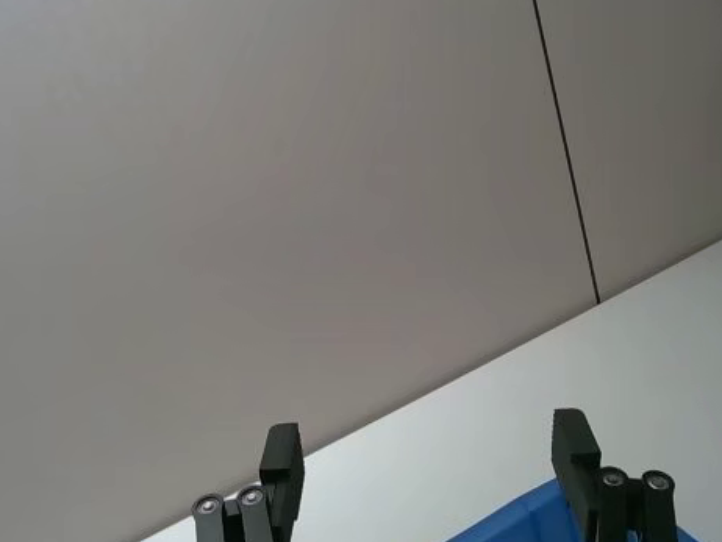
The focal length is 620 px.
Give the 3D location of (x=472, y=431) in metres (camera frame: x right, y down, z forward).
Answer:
(0.099, 0.141, 0.549)

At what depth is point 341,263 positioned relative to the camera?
1.859ft

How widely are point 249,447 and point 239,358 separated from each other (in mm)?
87

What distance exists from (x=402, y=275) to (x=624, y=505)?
44.8cm

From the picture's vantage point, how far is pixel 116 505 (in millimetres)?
546

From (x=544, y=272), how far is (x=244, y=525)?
1.791ft

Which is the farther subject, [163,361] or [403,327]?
[403,327]

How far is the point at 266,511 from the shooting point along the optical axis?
15.7 cm

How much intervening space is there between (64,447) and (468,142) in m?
0.438

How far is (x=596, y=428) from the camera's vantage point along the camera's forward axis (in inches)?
19.82

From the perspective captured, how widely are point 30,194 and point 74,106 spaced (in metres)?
0.073

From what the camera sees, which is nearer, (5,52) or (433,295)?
(5,52)

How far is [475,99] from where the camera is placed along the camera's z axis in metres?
0.573

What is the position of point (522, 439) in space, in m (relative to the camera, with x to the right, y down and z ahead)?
(0.136, 0.141, 0.520)

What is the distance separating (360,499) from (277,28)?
39.2 cm

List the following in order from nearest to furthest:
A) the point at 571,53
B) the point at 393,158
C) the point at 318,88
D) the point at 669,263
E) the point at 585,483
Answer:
the point at 585,483
the point at 318,88
the point at 393,158
the point at 571,53
the point at 669,263

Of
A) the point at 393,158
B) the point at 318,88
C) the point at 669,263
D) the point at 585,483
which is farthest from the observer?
the point at 669,263

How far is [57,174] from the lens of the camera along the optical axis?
18.51 inches

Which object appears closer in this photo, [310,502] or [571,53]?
[310,502]

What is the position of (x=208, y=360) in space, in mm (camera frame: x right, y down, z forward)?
(-131, 76, 545)

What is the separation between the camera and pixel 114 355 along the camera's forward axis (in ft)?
1.696

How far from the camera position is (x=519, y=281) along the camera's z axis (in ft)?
2.103

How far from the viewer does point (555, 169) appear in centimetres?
62.3
